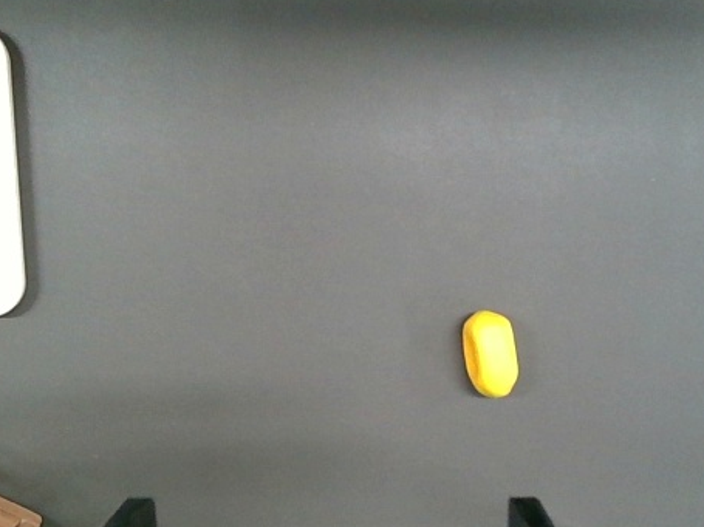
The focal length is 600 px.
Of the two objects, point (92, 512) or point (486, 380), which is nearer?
point (486, 380)

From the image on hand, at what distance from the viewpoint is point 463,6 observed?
54.7cm

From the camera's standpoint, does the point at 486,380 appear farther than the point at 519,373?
No

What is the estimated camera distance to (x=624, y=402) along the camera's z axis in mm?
582

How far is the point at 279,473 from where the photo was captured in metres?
0.58

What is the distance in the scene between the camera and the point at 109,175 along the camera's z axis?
0.55 metres

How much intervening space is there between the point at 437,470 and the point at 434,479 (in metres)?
0.01

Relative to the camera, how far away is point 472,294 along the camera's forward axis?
569 mm

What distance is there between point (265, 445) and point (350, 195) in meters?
0.26

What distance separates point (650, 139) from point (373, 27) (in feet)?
0.91

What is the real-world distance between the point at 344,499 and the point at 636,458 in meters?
0.30

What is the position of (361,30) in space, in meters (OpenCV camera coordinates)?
(0.009, -0.208, 0.546)

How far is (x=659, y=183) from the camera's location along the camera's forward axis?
0.56 meters

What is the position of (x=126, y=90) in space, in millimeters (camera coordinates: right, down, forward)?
(-201, -154, 545)

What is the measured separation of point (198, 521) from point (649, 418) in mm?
465

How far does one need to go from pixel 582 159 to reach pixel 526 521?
1.648ft

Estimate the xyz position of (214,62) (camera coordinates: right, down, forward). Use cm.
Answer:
(-12.2, -17.9, 54.5)

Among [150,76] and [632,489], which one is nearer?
[150,76]

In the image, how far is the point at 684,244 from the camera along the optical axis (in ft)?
1.87

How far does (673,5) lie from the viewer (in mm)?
551

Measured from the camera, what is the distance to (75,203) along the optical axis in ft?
1.81
